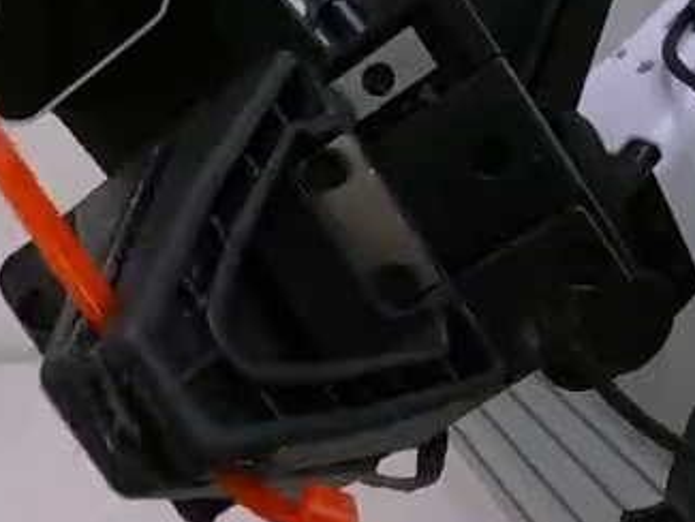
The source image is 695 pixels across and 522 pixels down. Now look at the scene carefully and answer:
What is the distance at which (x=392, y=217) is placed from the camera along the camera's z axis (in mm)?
134

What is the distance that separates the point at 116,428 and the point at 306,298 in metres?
0.059

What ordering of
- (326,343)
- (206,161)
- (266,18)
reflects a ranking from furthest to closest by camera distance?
(266,18), (326,343), (206,161)

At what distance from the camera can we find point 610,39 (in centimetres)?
94.0

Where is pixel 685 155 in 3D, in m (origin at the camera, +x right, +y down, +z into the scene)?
(0.105, -0.032, 0.269)

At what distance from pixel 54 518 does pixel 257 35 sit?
56.2 cm

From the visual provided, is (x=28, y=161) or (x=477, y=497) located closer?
(x=477, y=497)

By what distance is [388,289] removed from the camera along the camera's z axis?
0.435 ft

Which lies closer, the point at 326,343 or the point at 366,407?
the point at 366,407

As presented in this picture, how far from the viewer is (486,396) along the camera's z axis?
13.3 cm

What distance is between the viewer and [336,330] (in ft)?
0.419

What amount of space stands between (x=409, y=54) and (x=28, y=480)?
0.628 metres

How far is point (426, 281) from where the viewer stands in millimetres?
134

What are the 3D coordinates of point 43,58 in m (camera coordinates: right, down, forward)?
(-0.055, -0.037, 0.151)

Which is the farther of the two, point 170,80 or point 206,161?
point 170,80

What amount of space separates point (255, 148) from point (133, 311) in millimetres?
46

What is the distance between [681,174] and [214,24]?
16.8 cm

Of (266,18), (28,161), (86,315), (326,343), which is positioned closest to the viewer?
(86,315)

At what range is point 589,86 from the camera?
30.0 centimetres

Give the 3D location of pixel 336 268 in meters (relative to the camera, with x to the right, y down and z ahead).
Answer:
(-0.002, 0.001, 0.129)

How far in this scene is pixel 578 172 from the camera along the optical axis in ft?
0.509

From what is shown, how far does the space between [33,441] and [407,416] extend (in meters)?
0.697

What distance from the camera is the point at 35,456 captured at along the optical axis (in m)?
0.704
